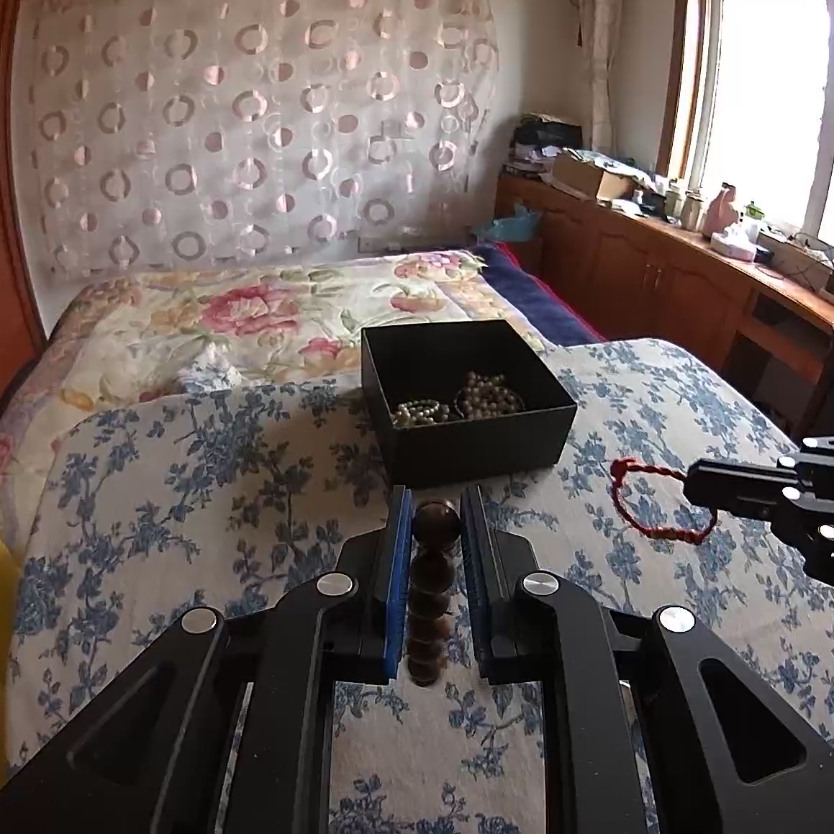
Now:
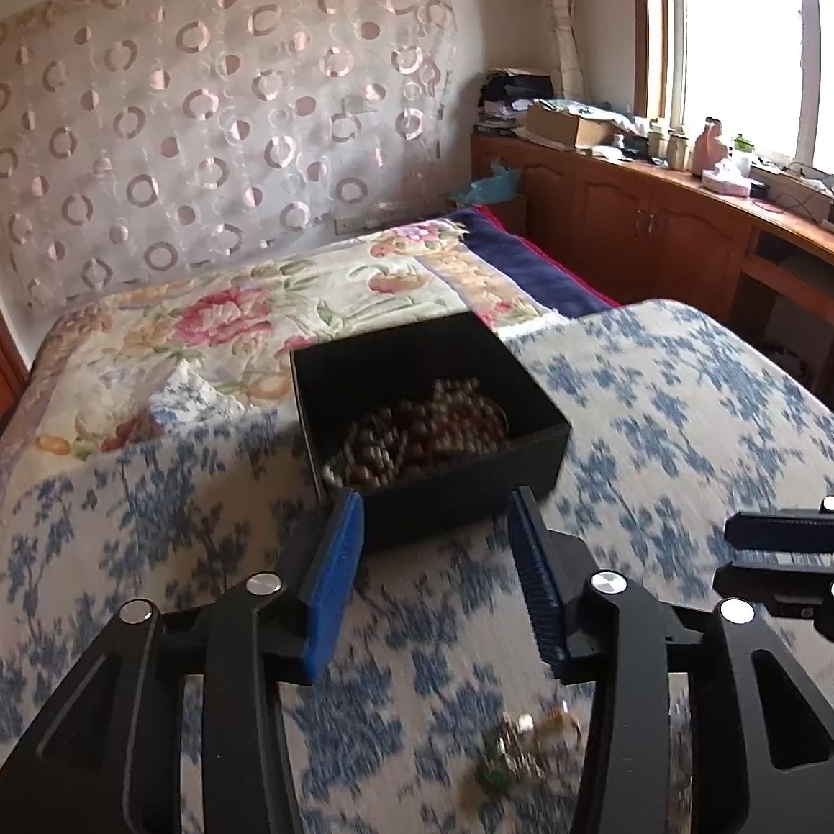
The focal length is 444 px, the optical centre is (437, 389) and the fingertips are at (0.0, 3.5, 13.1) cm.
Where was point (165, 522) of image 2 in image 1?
[233, 452]
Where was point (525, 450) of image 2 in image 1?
[542, 417]
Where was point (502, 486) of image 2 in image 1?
[521, 446]
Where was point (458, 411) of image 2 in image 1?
[486, 396]
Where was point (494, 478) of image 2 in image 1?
[517, 437]
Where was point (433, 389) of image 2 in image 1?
[468, 377]
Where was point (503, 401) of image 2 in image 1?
[522, 392]
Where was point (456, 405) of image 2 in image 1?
[486, 391]
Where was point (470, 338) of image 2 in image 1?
[502, 339]
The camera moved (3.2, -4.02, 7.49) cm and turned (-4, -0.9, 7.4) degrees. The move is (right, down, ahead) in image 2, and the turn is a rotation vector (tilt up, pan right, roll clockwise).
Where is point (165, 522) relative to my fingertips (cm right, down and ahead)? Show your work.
In image 1: (233, 452)
Lens distortion: too large to triangulate
Estimated depth ≈ 23.2 cm
Right of the camera ≈ -17.1 cm
Down from the camera ≈ 8.4 cm
From the fingertips = (right, down, depth) − fingertips = (-17.1, 8.4, 23.2) − (0.0, 3.5, 13.1) = (-17.1, 4.9, 10.1) cm
Between the fingers? no
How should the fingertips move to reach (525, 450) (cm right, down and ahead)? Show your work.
In image 1: (542, 417)
Lens distortion: small
Corrected for the turn = (542, 417) rotated by (4, 0.9, -7.4) degrees = (550, 372)
Shift in y = 372 − 450 = -78 px
Pixels from centre = 372 − 389 = -17 px
Depth = (focal length × move down − pixels from centre × move ahead) ÷ shift = (444 × (-4.02) − (-17) × 7.49) ÷ (-78) = (-1784.88 − (-127.33)) ÷ (-78) = -1657.55 ÷ (-78) = 21.3 cm
Right of the camera = (x − centre x) × depth ÷ focal length = (525 − 437) × 21.3 ÷ 444 = 4.2 cm
Down from the camera = (y − centre y) × depth ÷ focal length = (450 − 389) × 21.3 ÷ 444 = 2.9 cm
From the fingertips = (right, down, depth) − fingertips = (4.2, 2.9, 21.3) − (0.0, 3.5, 13.1) = (4.2, -0.6, 8.2) cm
Between the fingers? no
